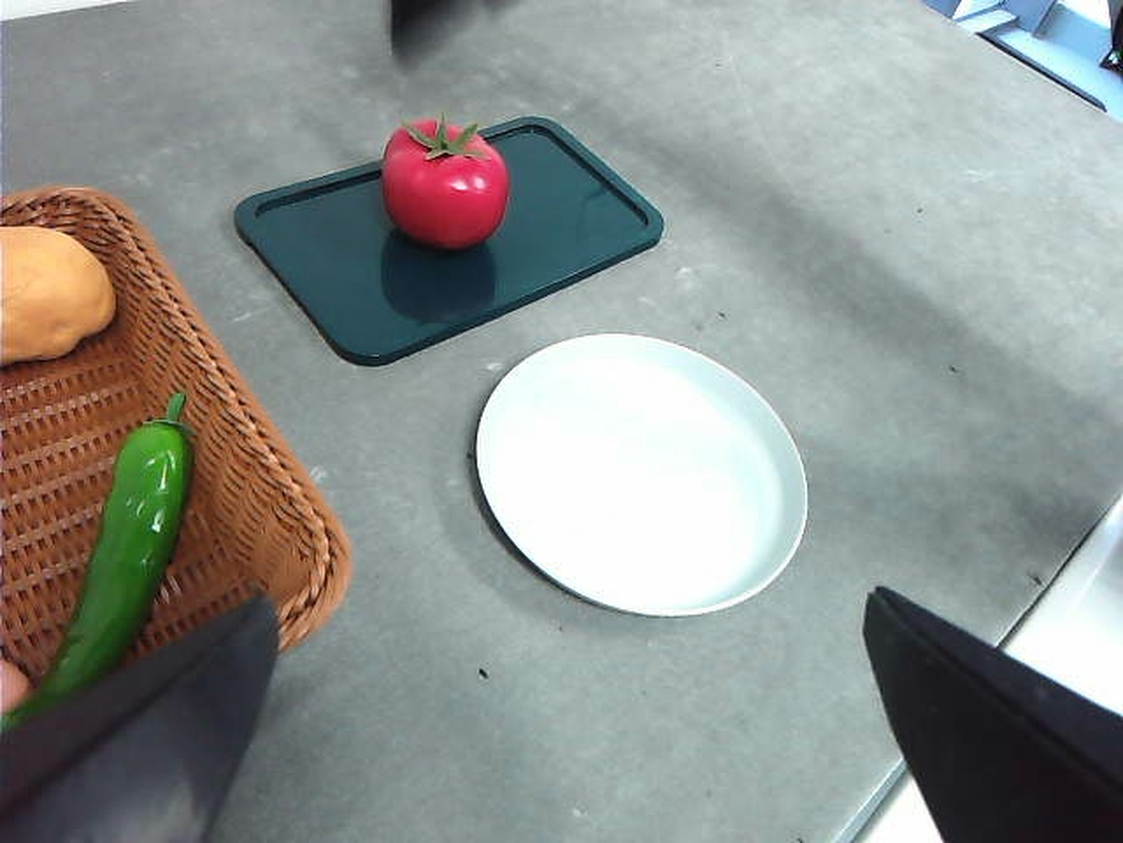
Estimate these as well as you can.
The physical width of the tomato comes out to 0.080 meters.
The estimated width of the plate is 0.188 meters.
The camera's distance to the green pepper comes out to 0.337 meters.
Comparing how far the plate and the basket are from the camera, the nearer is the basket.
